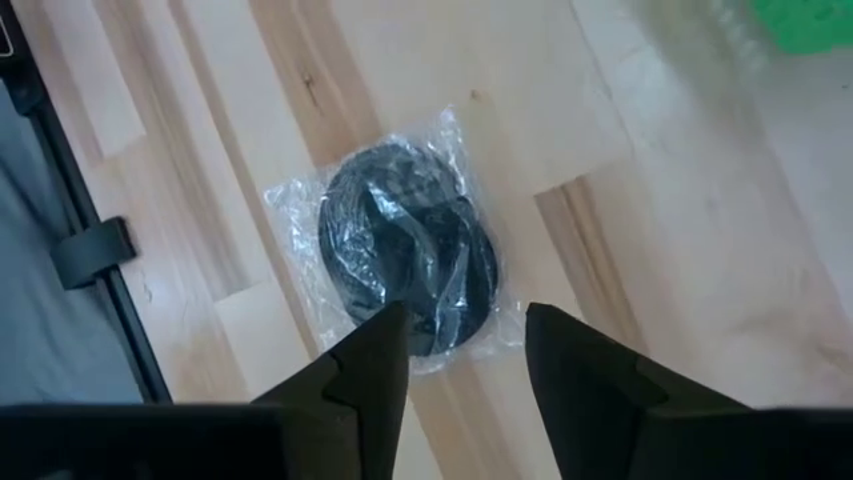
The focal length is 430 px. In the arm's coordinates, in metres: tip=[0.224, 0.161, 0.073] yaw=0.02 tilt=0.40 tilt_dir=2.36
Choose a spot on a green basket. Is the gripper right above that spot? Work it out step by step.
Green basket: at (809, 24)
Where the gripper would land: (505, 270)
Error right in the image ≈ 0.098 m
Error up in the image ≈ 0.086 m
Image right, in the arm's axes = (cos(yaw), sin(yaw)) = (cos(0.02), sin(0.02)) = (1.000, 0.020)
Image up, in the arm's axes = (-sin(yaw), cos(yaw)) = (-0.020, 1.000)
Move = error right × image right + error up × image up = 0.098 × (1.000, 0.020) + 0.086 × (-0.020, 1.000) = (0.096, 0.088) m
Target = tip + move = (0.224, 0.161) + (0.096, 0.088) = (0.320, 0.249) m
Length of the move = √(0.096² + 0.088²) = 0.130 m
Lined up (within 0.02 m)? 0.130 ≥ 0.02, so no
